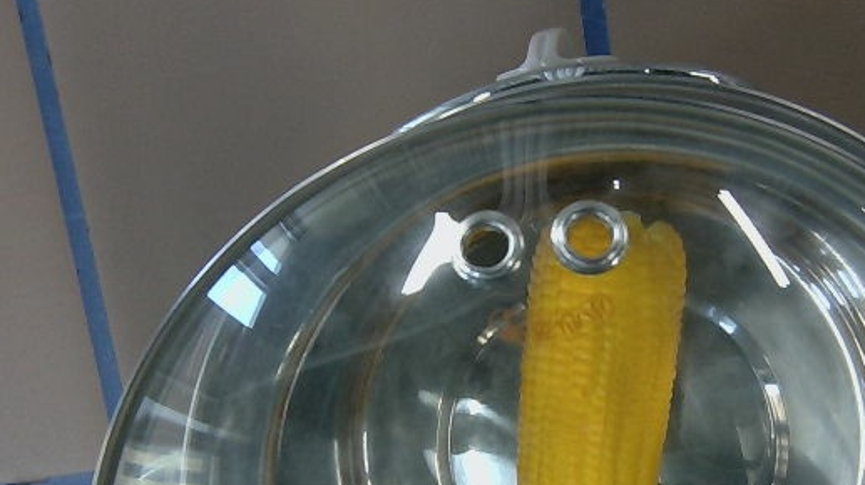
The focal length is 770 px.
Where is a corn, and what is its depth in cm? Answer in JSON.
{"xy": [604, 331], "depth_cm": 23.7}
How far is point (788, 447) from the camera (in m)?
0.29
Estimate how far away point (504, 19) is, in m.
0.32
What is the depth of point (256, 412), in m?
0.22
